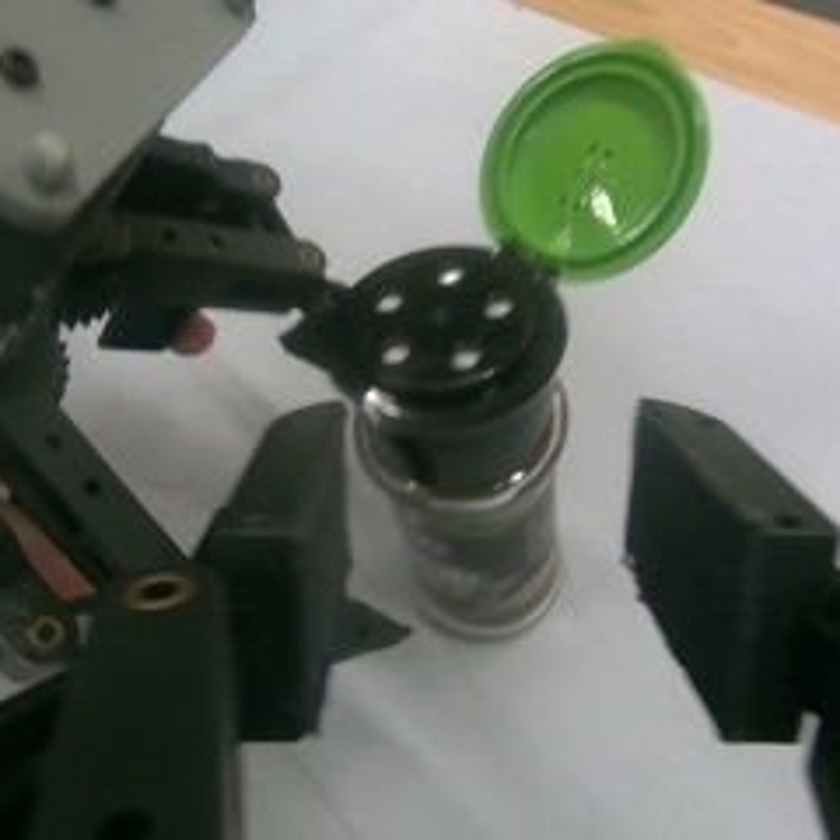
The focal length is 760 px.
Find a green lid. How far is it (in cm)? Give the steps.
Position in the image: (596, 152)
Edge pixels: (513, 246), (684, 75)
Span in the image = sqrt((684 - 513)^2 + (246 - 75)^2) = 242 px
Real span ≈ 4.0 cm
Distance from the camera = focal length * real span / span in the image = 760 * 4.0 / 242 = 12.6 cm
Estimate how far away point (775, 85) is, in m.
0.34
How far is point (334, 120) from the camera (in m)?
0.34
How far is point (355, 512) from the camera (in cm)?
22.8
